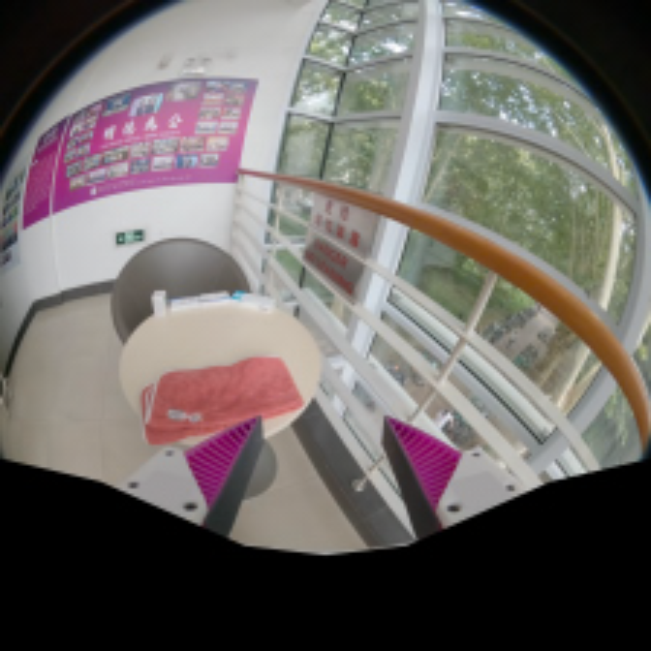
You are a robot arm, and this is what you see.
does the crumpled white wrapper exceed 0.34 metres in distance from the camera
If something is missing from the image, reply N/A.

N/A

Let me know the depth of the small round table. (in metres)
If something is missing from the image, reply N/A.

0.75 metres, roughly.

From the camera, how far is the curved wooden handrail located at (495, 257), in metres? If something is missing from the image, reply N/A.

0.38 metres.

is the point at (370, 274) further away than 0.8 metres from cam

Yes

